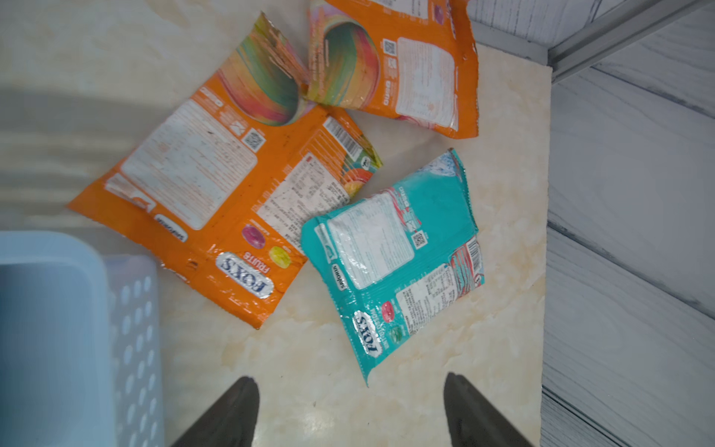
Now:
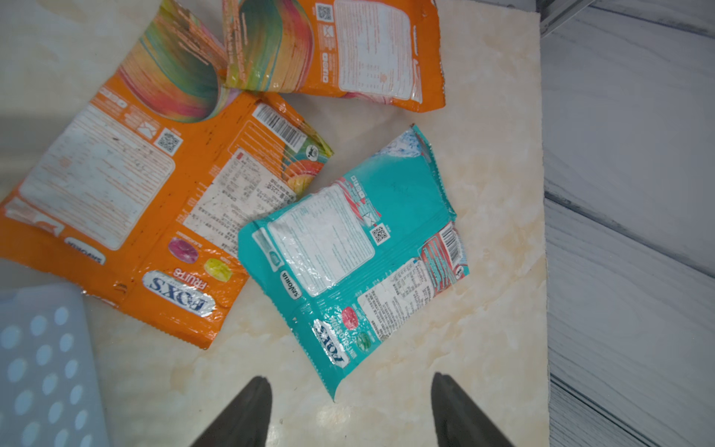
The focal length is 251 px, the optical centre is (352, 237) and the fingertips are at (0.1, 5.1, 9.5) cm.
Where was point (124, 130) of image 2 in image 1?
[218, 126]
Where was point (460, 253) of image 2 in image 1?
[479, 264]
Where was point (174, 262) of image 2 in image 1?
[245, 246]
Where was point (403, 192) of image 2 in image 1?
[440, 205]
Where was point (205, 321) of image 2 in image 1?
[261, 302]
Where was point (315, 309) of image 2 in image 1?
[358, 301]
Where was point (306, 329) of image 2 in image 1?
[348, 319]
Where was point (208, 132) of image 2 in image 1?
[286, 135]
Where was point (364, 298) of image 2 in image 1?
[401, 294]
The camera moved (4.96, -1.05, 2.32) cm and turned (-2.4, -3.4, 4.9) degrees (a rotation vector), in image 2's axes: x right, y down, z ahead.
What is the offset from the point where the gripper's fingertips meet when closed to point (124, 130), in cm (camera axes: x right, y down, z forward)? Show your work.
In image 1: (218, 126)
Lens distortion: small
With the camera's turn undone = (218, 126) rotated by (2.4, 3.4, -4.9) degrees = (225, 128)
Disparity in x = 225 - 124 = 101 px
Pixels from centre = 225 - 352 = -127 px
Depth = (focal length * move right - pixels from centre * move ahead) / disparity = (251 * 4.96 - (-127) * 2.32) / 101 = (1244.96 - (-294.64)) / 101 = 1539.6 / 101 = 15.2 cm
Right of the camera ~ -13.8 cm
Down from the camera ~ -6.1 cm
Offset = (right, down, depth) - fingertips = (-13.8, -6.1, 15.2) - (0.1, 5.1, 9.5) = (-13.9, -11.2, 5.7) cm
If I closed now, would that point be between the fingertips? no
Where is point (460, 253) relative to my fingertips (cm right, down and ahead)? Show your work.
In image 1: (479, 264)
Lens distortion: small
With the camera's turn undone = (479, 264) rotated by (2.4, 3.4, -4.9) degrees = (499, 242)
Disparity in x = 499 - 460 = 39 px
Pixels from centre = 499 - 352 = 147 px
Depth = (focal length * move right - pixels from centre * move ahead) / disparity = (251 * 4.96 - 147 * 2.32) / 39 = (1244.96 - 341.04) / 39 = 903.92 / 39 = 23.2 cm
Right of the camera = (x - centre x) * depth / focal length = (460 - 352) * 23.2 / 251 = 10.0 cm
Down from the camera = (y - centre y) * depth / focal length = (253 - 237) * 23.2 / 251 = 1.5 cm
Offset = (right, down, depth) - fingertips = (10.0, 1.5, 23.2) - (0.1, 5.1, 9.5) = (9.9, -3.6, 13.7) cm
If I closed now, would that point be between the fingertips? no
